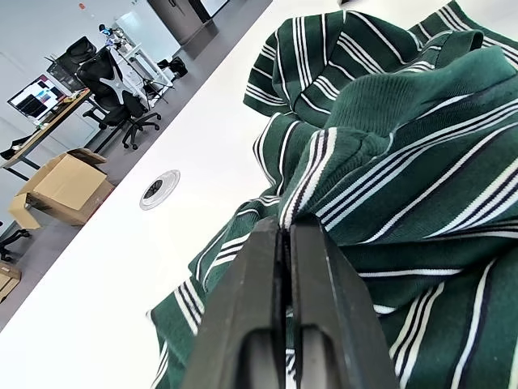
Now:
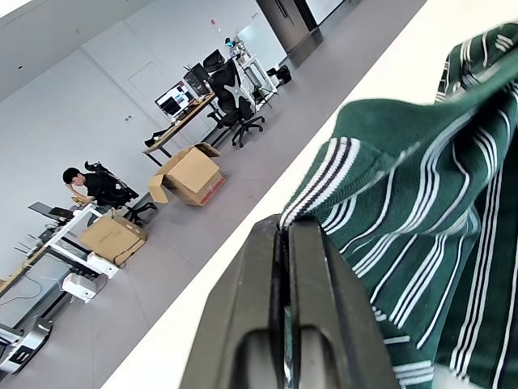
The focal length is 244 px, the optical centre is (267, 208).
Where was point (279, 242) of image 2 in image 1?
on the gripper
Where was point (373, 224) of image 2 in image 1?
moved
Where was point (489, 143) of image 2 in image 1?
moved
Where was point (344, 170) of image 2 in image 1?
moved
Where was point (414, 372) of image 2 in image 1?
out of view
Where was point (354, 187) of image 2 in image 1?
on the gripper
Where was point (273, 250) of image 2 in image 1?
on the gripper
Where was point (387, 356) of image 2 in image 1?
on the gripper
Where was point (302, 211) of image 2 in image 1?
on the gripper
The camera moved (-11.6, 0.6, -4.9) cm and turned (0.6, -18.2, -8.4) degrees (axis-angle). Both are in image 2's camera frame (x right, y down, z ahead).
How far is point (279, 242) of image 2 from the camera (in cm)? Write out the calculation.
In image 1: it moves with the camera, so can't triangulate
Depth ≈ 7.3 cm
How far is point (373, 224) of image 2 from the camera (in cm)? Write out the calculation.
In image 1: it moved, so can't triangulate
Depth ≈ 11.2 cm
